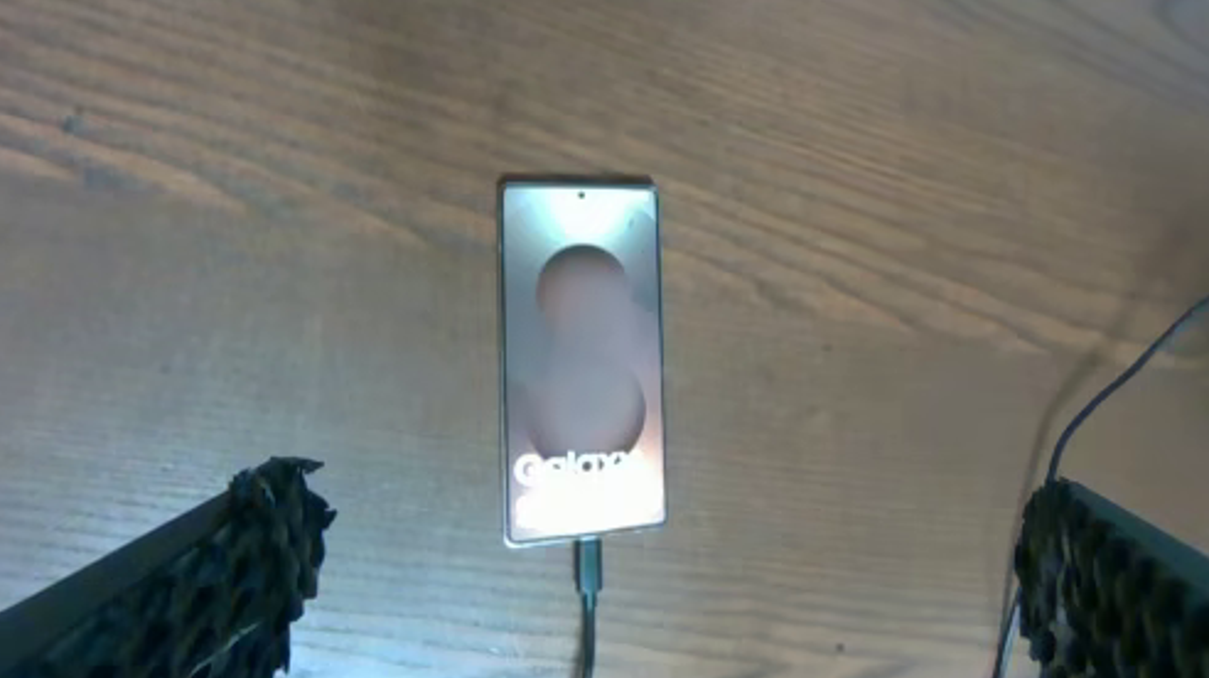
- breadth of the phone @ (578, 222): 78 mm
